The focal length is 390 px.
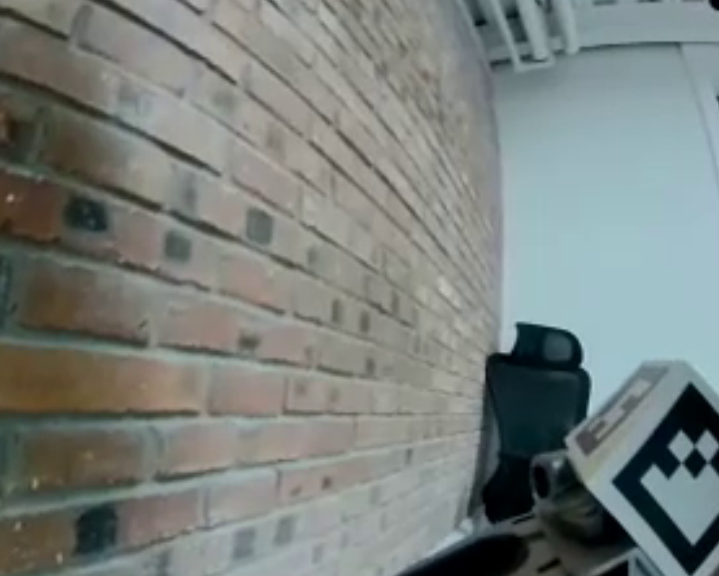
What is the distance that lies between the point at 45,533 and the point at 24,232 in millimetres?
217

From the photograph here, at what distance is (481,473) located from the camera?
1.503 meters

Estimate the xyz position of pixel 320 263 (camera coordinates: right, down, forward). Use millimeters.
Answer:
(-50, -33, 536)

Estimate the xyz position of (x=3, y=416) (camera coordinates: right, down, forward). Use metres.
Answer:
(-0.225, 0.067, 0.177)

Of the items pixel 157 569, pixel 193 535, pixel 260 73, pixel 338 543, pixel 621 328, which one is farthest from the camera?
pixel 621 328

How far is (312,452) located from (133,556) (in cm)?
28.2

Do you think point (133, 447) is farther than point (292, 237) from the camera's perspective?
No

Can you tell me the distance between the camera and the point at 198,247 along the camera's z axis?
0.352 metres

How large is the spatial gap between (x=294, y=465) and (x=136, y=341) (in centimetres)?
26.9

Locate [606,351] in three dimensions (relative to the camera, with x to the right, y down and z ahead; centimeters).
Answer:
(110.5, 21.7, 170.2)

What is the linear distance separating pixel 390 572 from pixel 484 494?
768 millimetres

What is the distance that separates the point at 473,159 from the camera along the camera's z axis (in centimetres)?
150.5

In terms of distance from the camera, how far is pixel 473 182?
145.9cm

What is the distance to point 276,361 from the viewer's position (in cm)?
43.6

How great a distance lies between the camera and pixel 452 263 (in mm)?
1134

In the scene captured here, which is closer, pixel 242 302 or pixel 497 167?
pixel 242 302

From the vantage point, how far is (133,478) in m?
0.253

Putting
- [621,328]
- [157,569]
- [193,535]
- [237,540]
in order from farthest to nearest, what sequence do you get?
[621,328] → [237,540] → [193,535] → [157,569]

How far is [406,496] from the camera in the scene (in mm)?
797

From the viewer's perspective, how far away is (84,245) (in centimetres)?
25.2

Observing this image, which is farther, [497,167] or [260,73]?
[497,167]

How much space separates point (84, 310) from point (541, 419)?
1657 millimetres

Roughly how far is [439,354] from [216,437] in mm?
743
